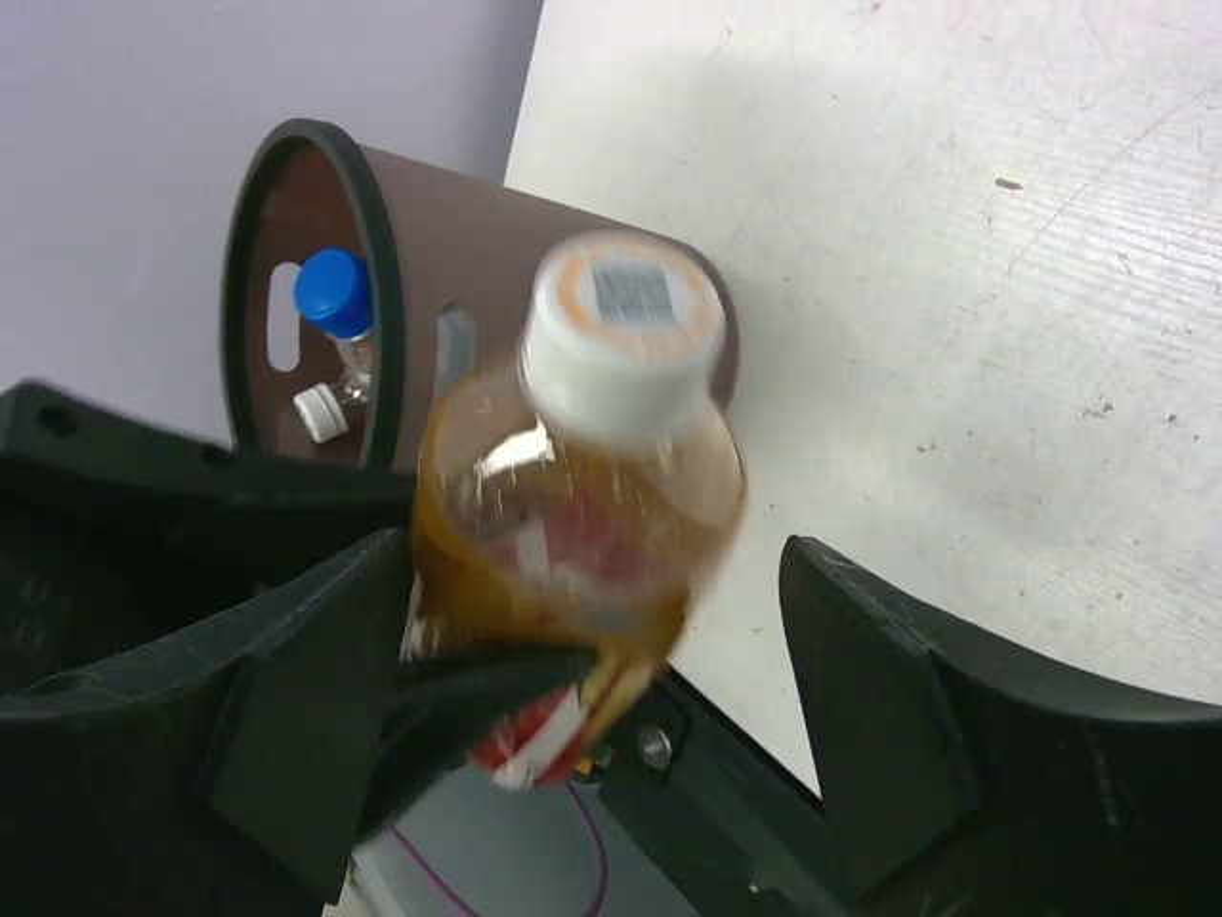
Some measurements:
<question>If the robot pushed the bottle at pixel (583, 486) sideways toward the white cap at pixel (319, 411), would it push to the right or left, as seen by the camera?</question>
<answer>left</answer>
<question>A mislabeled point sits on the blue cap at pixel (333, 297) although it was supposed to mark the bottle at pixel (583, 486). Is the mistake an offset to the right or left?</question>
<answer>left</answer>
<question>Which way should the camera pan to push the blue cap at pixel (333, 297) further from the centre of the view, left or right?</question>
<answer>right</answer>
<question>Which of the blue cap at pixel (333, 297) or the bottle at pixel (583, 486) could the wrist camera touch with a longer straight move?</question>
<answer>the blue cap</answer>
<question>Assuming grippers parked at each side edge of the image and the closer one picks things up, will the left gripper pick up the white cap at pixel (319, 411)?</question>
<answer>yes</answer>
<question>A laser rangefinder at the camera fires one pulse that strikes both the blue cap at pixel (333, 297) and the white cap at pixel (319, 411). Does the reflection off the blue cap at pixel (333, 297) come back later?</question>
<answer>no</answer>
